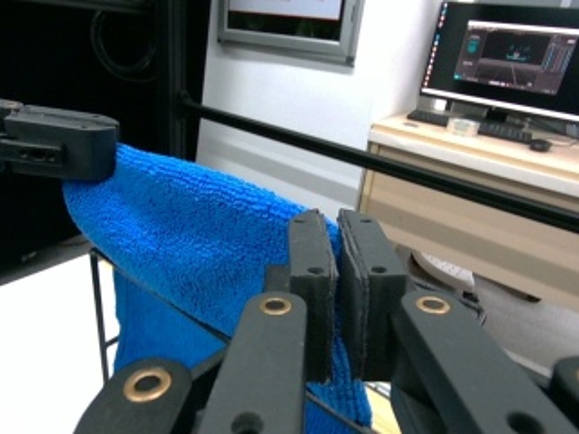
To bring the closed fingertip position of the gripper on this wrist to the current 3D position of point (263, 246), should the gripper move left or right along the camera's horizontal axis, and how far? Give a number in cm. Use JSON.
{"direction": "left", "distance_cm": 1.8}

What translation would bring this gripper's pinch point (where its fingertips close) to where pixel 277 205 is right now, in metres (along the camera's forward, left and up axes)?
(0.008, 0.014, 0.010)

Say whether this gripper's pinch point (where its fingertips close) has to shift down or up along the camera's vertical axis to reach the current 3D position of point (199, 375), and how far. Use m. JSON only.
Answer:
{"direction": "down", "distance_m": 0.019}

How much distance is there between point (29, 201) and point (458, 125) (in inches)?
64.12

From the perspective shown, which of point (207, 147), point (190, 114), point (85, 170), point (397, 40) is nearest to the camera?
point (85, 170)

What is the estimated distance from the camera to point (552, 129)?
1.54 m

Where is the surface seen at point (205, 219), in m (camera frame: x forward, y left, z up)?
(0.145, 0.031, -0.001)

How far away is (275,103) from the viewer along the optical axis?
1581 mm

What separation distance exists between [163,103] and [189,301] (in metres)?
1.48

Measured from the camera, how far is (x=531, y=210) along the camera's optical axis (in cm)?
86.6

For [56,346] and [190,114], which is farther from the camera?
[190,114]

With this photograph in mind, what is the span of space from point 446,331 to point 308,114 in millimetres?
1495

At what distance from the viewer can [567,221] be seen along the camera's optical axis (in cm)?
83.4

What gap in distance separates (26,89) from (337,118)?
1030 millimetres

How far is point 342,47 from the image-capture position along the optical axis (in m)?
1.33

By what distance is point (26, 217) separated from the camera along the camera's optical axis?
5.098ft

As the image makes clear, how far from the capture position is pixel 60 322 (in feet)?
1.73

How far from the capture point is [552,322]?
1651 mm

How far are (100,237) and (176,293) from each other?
48mm

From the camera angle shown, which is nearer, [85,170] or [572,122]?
[85,170]

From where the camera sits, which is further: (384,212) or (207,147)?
(207,147)

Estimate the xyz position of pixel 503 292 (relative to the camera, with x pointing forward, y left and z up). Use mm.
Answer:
(1820, -1003, -352)

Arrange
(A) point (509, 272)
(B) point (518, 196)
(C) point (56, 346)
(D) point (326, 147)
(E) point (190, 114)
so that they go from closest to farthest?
(C) point (56, 346) < (B) point (518, 196) < (D) point (326, 147) < (A) point (509, 272) < (E) point (190, 114)

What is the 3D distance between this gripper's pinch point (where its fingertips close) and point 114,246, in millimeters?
105

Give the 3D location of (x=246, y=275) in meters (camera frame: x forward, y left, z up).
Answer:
(0.130, 0.014, -0.019)

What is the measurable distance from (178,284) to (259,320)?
0.10 m

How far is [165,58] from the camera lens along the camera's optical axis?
141.9 cm
